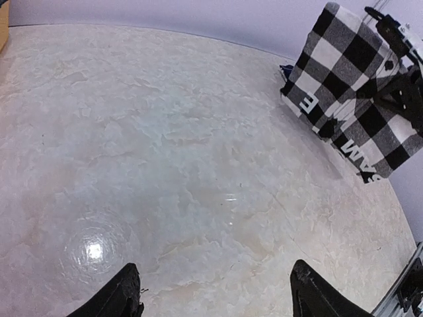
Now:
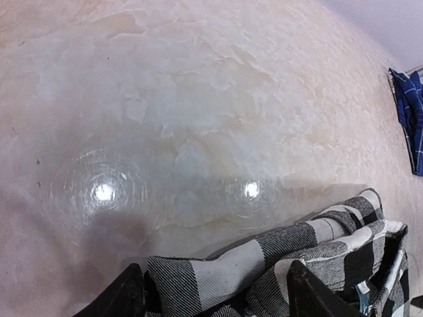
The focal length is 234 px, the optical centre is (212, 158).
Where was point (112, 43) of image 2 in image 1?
[73, 86]
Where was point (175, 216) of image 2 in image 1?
[105, 151]
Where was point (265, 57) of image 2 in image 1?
[155, 80]
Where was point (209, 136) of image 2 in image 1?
[121, 119]
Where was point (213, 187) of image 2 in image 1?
[123, 139]
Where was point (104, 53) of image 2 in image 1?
[69, 91]
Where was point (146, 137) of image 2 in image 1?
[91, 122]
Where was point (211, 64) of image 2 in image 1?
[122, 88]
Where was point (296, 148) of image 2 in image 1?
[175, 120]
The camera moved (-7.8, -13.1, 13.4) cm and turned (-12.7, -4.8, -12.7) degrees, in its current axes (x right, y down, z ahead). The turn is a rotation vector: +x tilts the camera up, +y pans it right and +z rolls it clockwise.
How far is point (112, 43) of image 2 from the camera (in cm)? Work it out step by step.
Match in image 1: (73, 86)
Lens distortion: too large to triangulate
Depth by eye ≈ 14.8 cm
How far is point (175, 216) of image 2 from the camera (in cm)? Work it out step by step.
Match in image 1: (105, 151)
Lens distortion: too large to triangulate
Depth by eye ≈ 13.8 cm
